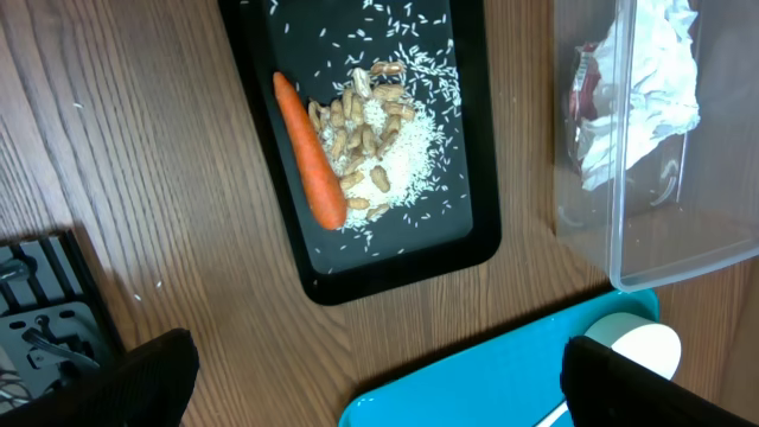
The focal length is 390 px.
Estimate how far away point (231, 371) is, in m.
0.389
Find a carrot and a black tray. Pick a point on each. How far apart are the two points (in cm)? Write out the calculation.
Carrot: at (325, 197), depth ≈ 32.4 cm
Black tray: at (452, 242), depth ≈ 39.3 cm
Difference in the image plane ≈ 12.7 cm
Depth difference = 39.3 − 32.4 = 6.9 cm
Straight-line distance = √(difference in the image plane² + depth difference²) = √(12.7² + 6.9²) = 14.5 cm
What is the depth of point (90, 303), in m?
0.312
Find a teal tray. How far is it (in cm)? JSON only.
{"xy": [491, 386], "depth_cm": 47.0}
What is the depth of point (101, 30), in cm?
27.5
